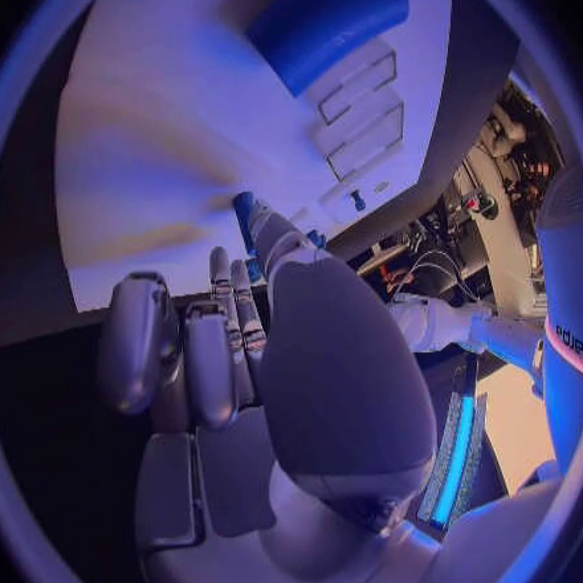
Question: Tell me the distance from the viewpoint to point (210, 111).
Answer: 2.7in

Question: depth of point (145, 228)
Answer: 4.2in

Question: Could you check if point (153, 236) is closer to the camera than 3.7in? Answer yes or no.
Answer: no

